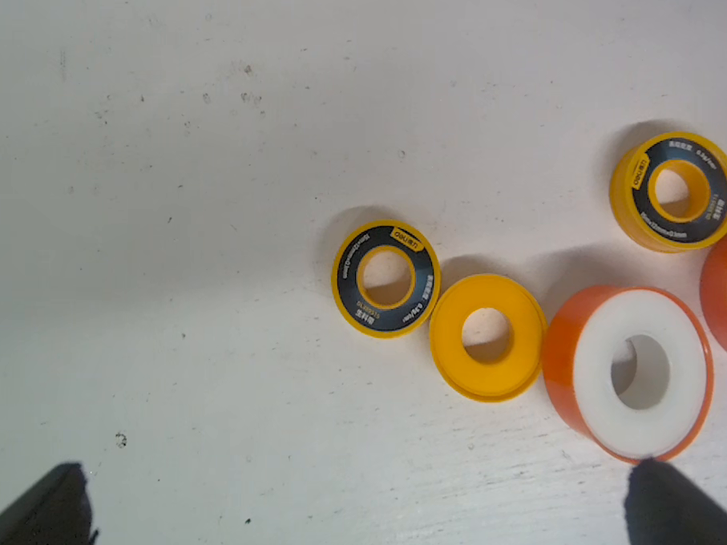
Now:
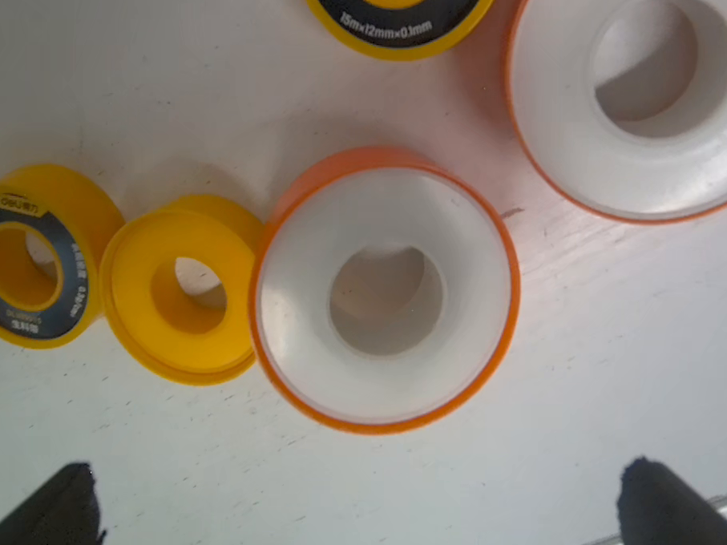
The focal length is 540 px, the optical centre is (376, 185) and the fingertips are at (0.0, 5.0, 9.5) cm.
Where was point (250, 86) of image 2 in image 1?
[556, 229]
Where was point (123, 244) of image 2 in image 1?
[461, 287]
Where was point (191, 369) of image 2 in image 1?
[467, 387]
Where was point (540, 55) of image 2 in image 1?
out of view
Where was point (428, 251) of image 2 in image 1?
[668, 353]
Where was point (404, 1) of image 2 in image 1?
[673, 218]
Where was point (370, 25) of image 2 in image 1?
[655, 223]
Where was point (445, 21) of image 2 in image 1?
[694, 236]
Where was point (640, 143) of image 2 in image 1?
out of view
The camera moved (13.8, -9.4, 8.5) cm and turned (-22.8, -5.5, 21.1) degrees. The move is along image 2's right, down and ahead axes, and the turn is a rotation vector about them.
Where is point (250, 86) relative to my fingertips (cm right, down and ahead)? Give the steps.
Match in image 1: (556, 229)
Lens distortion: small
Without the rotation = (556, 229) rotated by (22.8, 5.5, -21.1) degrees = (593, -79)
Shift in x = 593 - 250 = 343 px
Pixels from centre = 593 - 376 = 217 px
Depth = (focal length * move right - pixels from centre * move ahead) / shift = (540 * 13.8 - 217 * 8.5) / 343 = (7452 - 1844.5) / 343 = 5607.5 / 343 = 16.3 cm
Right of the camera ~ -3.8 cm
Down from the camera ~ -2.8 cm
Offset = (right, down, depth) - fingertips = (-3.8, -2.8, 16.3) - (0.0, 5.0, 9.5) = (-3.8, -7.8, 6.8) cm
If I closed now, would that point be between the fingertips? no
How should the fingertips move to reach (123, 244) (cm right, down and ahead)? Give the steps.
Match in image 1: (461, 287)
Lens distortion: small
Without the rotation = (461, 287) rotated by (22.8, 5.5, -21.1) degrees = (508, 24)
Shift in x = 508 - 123 = 385 px
Pixels from centre = 508 - 376 = 132 px
Depth = (focal length * move right - pixels from centre * move ahead) / shift = (540 * 13.8 - 132 * 8.5) / 385 = (7452 - 1122) / 385 = 6330 / 385 = 16.4 cm
Right of the camera = (x - centre x) * depth / focal length = (123 - 376) * 16.4 / 540 = -7.7 cm
Down from the camera = (y - centre y) * depth / focal length = (244 - 185) * 16.4 / 540 = 1.8 cm
Offset = (right, down, depth) - fingertips = (-7.7, 1.8, 16.4) - (0.0, 5.0, 9.5) = (-7.7, -3.2, 6.9) cm
If I closed now, would that point be between the fingertips? no
